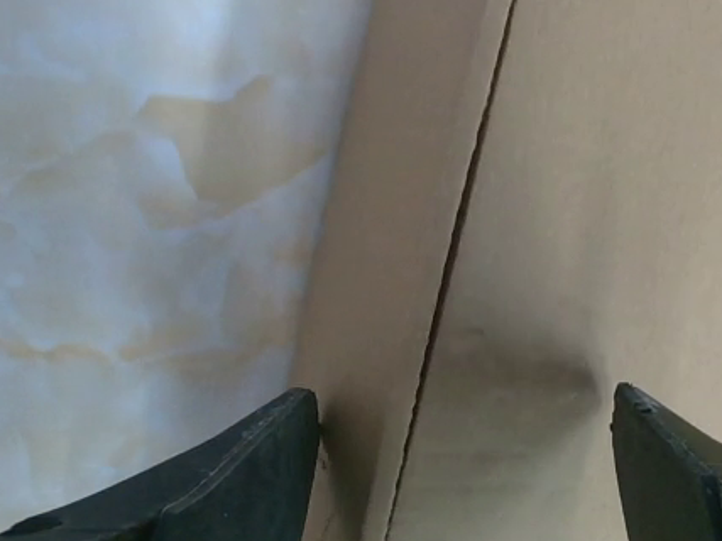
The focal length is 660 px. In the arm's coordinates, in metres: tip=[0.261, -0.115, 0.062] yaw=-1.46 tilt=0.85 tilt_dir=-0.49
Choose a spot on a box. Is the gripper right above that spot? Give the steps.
Box: at (721, 217)
Where the gripper would land: (462, 403)
Gap right in the picture ≈ 0.065 m
Gap up in the picture ≈ 0.041 m
Picture right, in the arm's axes = (cos(yaw), sin(yaw)) = (cos(-1.46), sin(-1.46)) = (0.111, -0.994)
Picture up, in the arm's axes = (-sin(yaw), cos(yaw)) = (0.994, 0.111)
Move = gap right * picture right + gap up * picture up = 0.065 * (0.111, -0.994) + 0.041 * (0.994, 0.111) = (0.048, -0.060) m
Target = tip + move = (0.261, -0.115) + (0.048, -0.060) = (0.309, -0.175) m
Length of the move = sqrt(0.048^2 + (-0.060)^2) = 0.077 m
Lined up (within 0.02 m)? 0.077 >= 0.02, so no
